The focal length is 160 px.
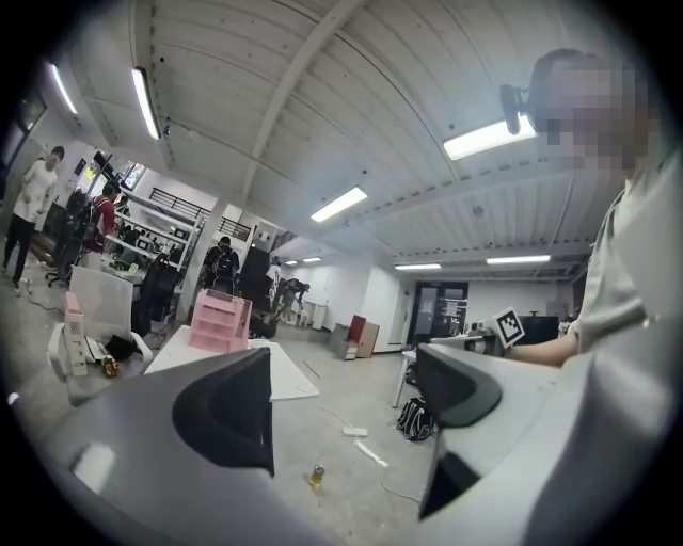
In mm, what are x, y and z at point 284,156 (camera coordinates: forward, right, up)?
(1907, -843, 1620)

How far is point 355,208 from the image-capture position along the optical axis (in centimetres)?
281.3

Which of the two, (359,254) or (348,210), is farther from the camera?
(359,254)

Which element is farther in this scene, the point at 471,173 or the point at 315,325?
the point at 315,325

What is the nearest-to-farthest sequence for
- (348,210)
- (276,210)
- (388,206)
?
(388,206), (348,210), (276,210)

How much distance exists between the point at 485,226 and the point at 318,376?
143.20 inches

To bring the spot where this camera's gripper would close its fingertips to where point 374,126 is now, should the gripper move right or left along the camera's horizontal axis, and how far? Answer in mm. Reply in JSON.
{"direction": "right", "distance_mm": 293}

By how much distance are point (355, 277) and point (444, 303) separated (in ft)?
10.285

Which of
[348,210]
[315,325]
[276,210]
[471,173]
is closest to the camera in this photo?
[471,173]

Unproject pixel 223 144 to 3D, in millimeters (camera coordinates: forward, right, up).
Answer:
(1695, -1813, 1906)

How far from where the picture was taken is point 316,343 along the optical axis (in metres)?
4.061

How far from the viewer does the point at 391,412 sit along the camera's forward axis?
1527 millimetres

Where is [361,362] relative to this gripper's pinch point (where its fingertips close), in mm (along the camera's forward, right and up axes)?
(3249, 378, -2027)

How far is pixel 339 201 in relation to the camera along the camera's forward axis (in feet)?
6.677

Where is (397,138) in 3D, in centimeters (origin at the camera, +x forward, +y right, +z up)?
(135.1, 55.5, 139.0)

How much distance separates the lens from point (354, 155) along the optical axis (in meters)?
1.710

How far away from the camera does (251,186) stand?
271.5cm

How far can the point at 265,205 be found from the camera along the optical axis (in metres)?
3.387

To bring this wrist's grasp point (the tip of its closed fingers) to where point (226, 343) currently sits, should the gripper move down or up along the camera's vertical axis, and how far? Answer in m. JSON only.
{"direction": "down", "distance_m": 0.339}

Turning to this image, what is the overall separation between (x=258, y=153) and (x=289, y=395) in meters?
2.470

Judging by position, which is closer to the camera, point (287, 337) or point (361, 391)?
point (361, 391)

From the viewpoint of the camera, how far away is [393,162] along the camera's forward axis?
1.673 m

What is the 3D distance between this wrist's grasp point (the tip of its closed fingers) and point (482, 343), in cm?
28.2

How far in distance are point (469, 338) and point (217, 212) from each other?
13.349 feet

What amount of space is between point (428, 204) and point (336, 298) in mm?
3578

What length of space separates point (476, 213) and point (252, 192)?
415.0 centimetres

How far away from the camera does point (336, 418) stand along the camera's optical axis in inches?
50.38
